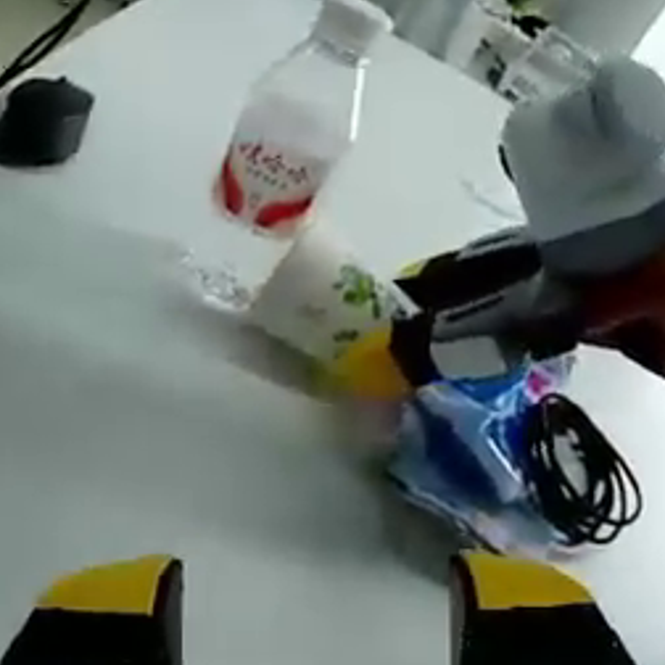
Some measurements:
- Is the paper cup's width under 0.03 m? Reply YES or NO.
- NO
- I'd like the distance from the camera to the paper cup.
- 0.272 m
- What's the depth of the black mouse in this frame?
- 0.299 m
